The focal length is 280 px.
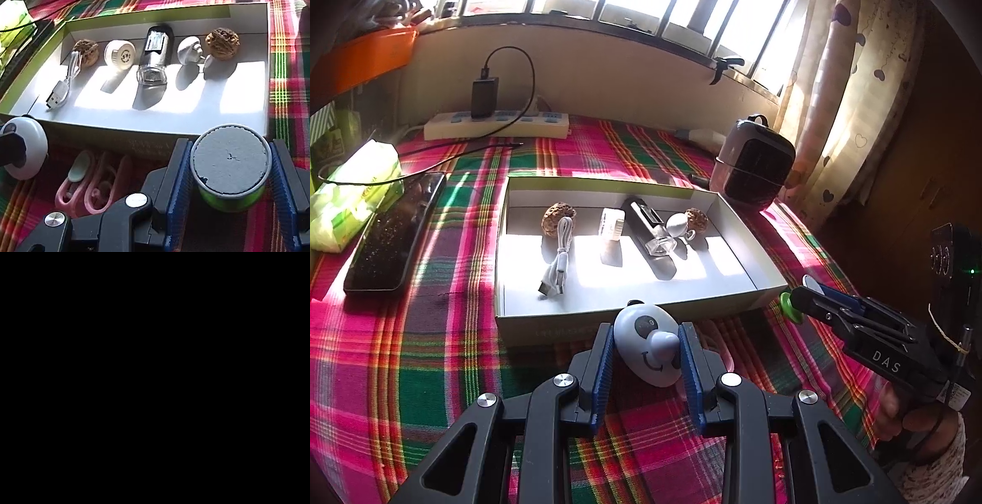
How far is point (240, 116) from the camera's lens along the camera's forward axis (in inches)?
7.69

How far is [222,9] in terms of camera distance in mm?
236

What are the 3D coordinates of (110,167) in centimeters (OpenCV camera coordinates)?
(-3.2, 2.9, 19.1)

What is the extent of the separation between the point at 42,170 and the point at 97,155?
2.80 inches

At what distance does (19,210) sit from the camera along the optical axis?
0.212 meters

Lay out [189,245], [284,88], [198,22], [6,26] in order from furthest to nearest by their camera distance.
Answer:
[6,26], [198,22], [284,88], [189,245]

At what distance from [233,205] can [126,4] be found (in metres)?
0.343

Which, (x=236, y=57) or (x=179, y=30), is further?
(x=179, y=30)

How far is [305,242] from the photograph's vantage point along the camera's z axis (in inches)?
2.58

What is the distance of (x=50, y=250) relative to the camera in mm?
69

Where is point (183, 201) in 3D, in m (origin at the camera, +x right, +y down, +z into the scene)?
(0.009, 0.027, 0.097)

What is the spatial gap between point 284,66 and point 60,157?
0.209m

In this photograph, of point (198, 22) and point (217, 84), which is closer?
point (217, 84)

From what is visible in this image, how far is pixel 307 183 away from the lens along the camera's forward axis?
0.083 metres

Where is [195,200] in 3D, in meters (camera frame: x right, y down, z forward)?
(0.024, 0.048, 0.171)

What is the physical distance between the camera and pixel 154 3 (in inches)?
13.74

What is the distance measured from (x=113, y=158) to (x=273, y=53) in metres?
0.163

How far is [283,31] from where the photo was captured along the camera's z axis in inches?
9.41

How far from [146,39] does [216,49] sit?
2.73 inches

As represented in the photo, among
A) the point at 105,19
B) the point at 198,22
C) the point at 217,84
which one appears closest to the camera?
the point at 217,84

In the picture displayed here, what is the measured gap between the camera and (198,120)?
20.7 centimetres

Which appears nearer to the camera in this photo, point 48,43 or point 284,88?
point 284,88

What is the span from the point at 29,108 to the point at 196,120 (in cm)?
18.4
